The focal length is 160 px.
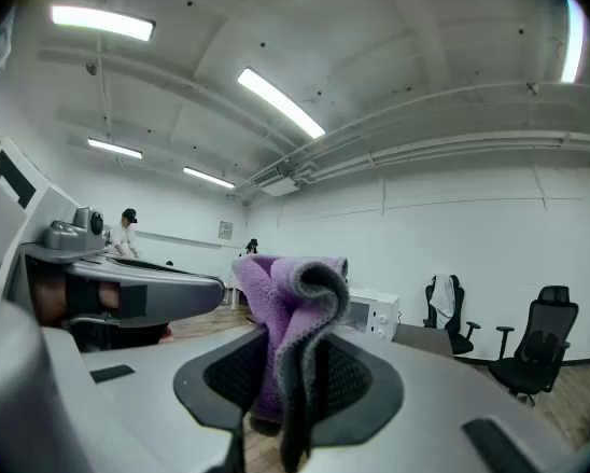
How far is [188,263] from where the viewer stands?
4168mm

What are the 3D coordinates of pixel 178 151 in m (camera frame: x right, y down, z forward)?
(-2.592, -1.933, 2.969)

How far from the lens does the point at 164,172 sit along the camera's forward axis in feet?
11.179

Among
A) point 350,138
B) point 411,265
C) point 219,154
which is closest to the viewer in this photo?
point 411,265

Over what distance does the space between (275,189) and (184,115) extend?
7.923 ft

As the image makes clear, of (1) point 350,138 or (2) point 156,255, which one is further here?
(2) point 156,255

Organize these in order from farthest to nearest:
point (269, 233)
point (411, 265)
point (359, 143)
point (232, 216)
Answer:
point (232, 216) > point (269, 233) > point (359, 143) > point (411, 265)

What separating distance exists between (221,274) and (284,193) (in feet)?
10.500

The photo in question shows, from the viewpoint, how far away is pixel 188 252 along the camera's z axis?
4.187 meters

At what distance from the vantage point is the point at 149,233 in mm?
3420

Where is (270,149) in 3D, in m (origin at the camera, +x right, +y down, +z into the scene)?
(-0.504, -1.837, 3.198)

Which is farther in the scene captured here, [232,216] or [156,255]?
[232,216]

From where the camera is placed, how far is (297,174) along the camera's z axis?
3.219 m

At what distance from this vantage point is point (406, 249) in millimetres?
2099

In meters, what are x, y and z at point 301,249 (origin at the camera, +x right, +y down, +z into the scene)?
(0.154, 0.283, 3.551)

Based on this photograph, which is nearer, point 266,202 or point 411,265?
point 411,265

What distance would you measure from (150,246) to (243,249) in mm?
2839

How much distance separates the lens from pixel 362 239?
2630 millimetres

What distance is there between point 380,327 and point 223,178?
4.366 meters

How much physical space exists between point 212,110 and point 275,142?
129.3 cm

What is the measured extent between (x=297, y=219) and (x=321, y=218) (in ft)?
2.254

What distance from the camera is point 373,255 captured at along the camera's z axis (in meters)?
2.446

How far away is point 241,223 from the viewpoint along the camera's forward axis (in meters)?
5.455
